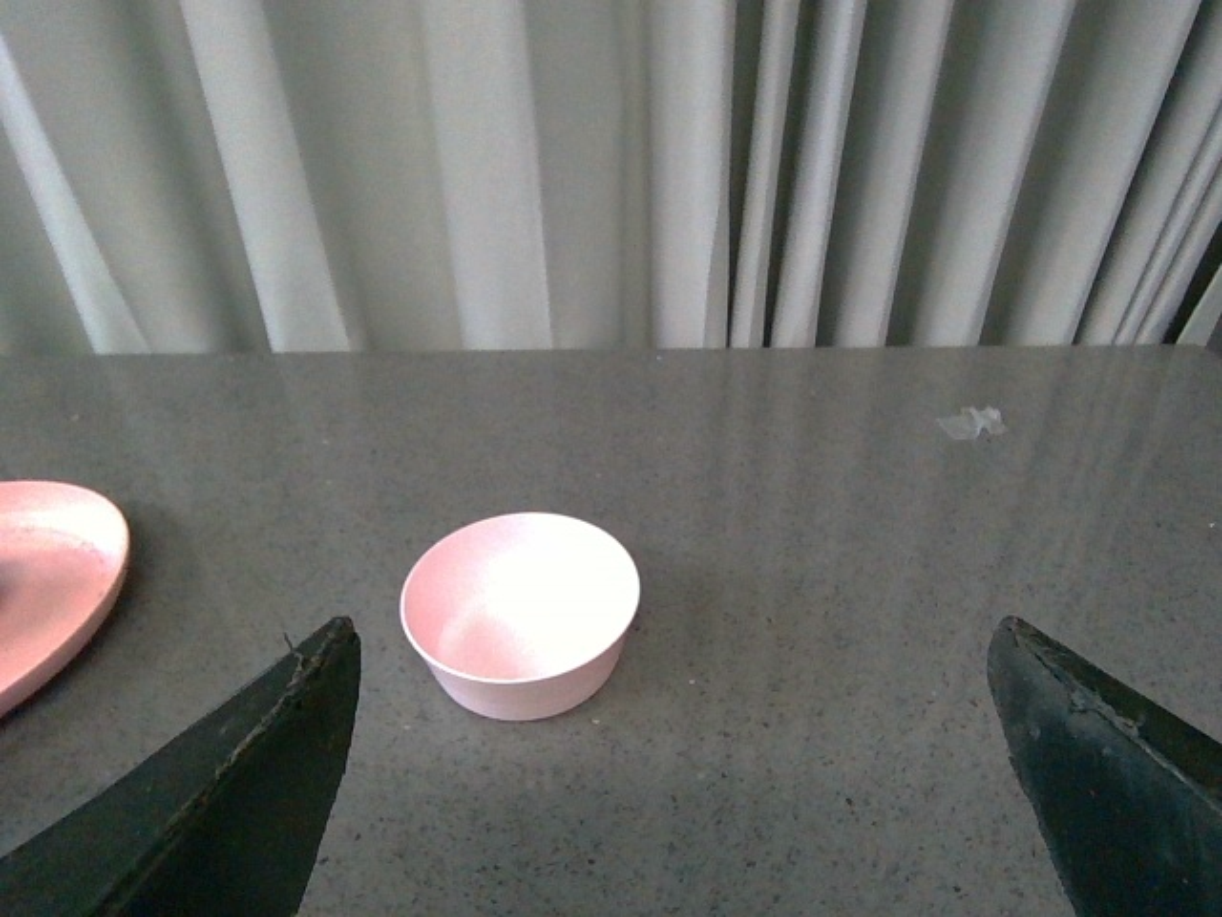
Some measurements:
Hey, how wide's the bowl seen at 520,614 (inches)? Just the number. 4.6
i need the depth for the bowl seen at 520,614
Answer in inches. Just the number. 16.5
